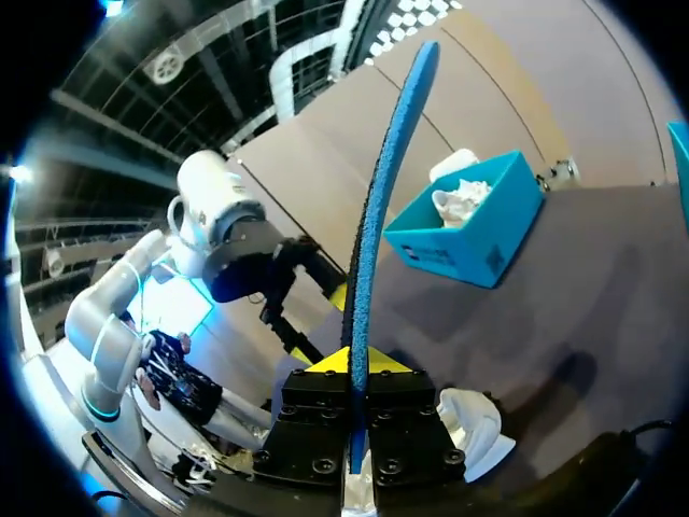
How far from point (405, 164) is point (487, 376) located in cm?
179.0

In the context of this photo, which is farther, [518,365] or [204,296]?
[204,296]

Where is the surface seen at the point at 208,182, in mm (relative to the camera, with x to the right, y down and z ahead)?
(-212, -115, 250)

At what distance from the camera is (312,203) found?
5.232ft

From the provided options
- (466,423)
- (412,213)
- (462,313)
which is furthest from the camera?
(412,213)

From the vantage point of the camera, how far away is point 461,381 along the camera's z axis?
283 mm

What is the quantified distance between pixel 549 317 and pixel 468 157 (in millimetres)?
1649

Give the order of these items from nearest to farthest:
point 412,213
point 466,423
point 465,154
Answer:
point 466,423, point 412,213, point 465,154

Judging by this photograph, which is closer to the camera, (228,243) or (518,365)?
(228,243)

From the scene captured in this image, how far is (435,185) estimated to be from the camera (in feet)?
2.32

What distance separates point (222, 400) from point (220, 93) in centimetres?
560.0

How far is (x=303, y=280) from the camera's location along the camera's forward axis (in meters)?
1.68

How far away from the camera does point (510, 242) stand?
37.9 cm

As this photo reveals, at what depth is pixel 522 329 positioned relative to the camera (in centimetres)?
26.7

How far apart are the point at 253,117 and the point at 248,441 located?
671.6 centimetres

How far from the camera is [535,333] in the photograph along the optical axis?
24.2 centimetres

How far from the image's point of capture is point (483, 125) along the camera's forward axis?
4.929 ft

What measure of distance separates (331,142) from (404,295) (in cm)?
156.4

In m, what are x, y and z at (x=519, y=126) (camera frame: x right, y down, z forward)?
(1.479, -1.282, 1.416)

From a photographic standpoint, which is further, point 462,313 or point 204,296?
point 204,296

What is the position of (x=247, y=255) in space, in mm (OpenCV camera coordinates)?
(-110, -9, 203)

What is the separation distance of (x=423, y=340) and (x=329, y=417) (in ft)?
1.28

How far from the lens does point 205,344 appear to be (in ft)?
5.16
